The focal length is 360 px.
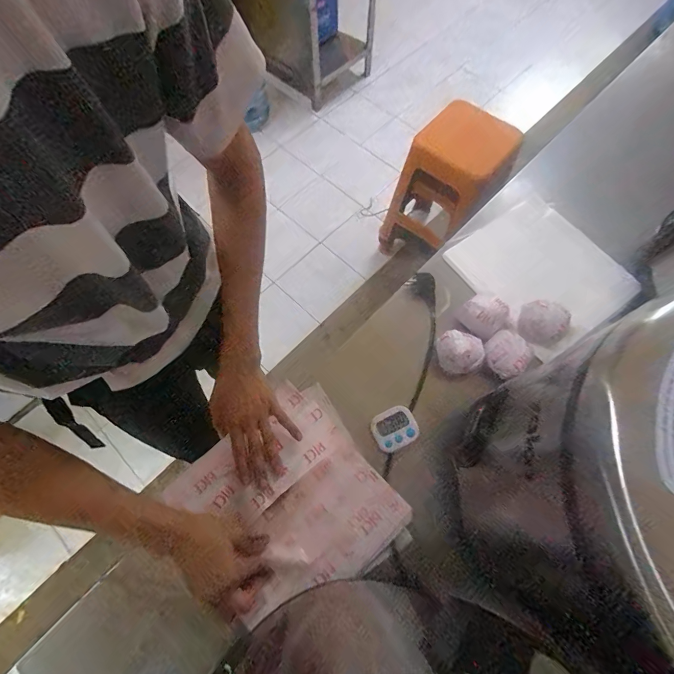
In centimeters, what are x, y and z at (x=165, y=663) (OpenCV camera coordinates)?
(-22.2, 42.3, 47.1)

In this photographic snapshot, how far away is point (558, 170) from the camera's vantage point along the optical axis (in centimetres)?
119.1

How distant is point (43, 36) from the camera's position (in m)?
0.195

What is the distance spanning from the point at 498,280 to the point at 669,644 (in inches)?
26.82

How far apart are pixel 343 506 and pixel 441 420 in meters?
0.199

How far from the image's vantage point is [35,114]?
211 mm

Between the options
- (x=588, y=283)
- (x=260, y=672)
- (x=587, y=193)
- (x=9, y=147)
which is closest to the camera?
(x=9, y=147)

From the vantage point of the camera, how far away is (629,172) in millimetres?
959

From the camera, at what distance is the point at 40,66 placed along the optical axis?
20.2 cm

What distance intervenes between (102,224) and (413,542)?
535mm

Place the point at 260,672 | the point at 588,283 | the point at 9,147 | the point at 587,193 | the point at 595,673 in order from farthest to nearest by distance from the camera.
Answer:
the point at 587,193
the point at 588,283
the point at 260,672
the point at 595,673
the point at 9,147

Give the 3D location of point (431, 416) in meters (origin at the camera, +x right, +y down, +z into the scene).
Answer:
(0.151, 0.128, 0.579)

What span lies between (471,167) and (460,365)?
95.2 centimetres

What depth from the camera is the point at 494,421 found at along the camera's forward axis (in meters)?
0.517

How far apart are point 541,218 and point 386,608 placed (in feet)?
2.494

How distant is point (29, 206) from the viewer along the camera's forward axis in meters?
0.234

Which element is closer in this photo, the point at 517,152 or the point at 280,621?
the point at 280,621

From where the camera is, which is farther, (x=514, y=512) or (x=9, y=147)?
(x=514, y=512)

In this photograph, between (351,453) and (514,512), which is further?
(351,453)

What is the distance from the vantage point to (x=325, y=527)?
530 mm

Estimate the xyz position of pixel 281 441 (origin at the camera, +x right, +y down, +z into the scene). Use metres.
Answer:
(-0.082, 0.153, 0.529)

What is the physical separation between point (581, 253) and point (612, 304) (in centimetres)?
11.7

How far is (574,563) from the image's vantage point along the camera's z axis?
16.69 inches
